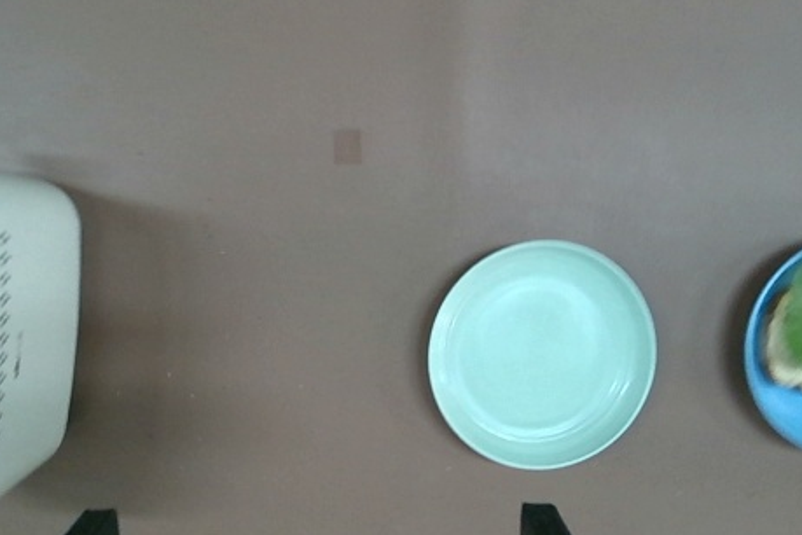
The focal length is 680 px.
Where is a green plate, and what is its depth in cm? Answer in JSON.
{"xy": [542, 350], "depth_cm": 59.6}
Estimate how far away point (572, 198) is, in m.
0.598
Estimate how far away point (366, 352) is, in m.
0.596
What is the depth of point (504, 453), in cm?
58.9
